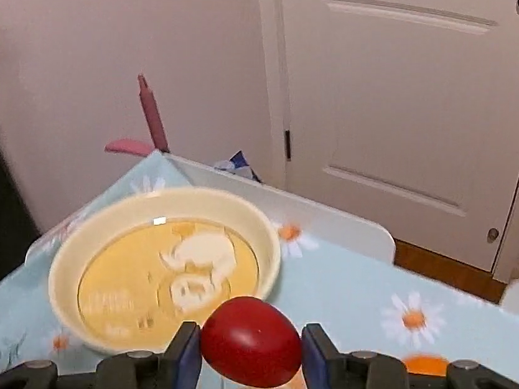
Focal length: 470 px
**Question:** I'm about to grab the larger red tomato located at column 249, row 342. How wide is it, in centimetres?
**Answer:** 3.1

**Question:** I'd like to know which is nearer the camera: the plate or the larger red tomato located at column 249, row 342.
**Answer:** larger red tomato

**Question:** What is the distance between the larger red tomato located at column 249, row 342 and the plate located at column 156, row 261, measured point to point, in centimetres?
**Answer:** 30.4

